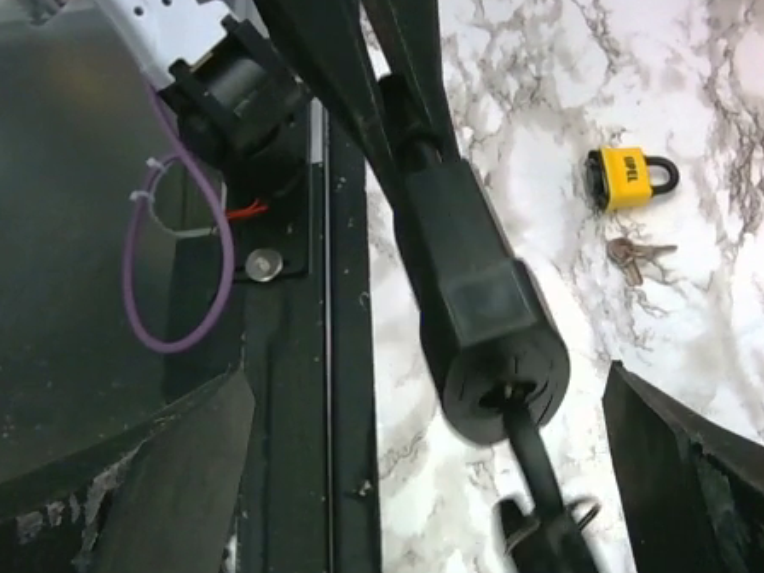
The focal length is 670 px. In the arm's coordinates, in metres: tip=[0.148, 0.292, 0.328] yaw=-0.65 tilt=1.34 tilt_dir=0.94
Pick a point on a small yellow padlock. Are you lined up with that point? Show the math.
Small yellow padlock: at (616, 171)
Going straight down, the gripper lands at: (425, 390)
Gap right in the image ≈ 0.112 m
Gap up in the image ≈ 0.270 m
Image right, in the arm's axes = (cos(yaw), sin(yaw)) = (cos(-0.65), sin(-0.65)) = (0.796, -0.605)
Image up, in the arm's axes = (-sin(yaw), cos(yaw)) = (0.605, 0.796)
Move = gap right × image right + gap up × image up = 0.112 × (0.796, -0.605) + 0.270 × (0.605, 0.796) = (0.253, 0.147) m
New position = tip + move = (0.148, 0.292) + (0.253, 0.147) = (0.401, 0.439) m
Distance to move = √(0.253² + 0.147²) = 0.293 m
Lined up (within 0.02 m)? 0.293 ≥ 0.02, so no
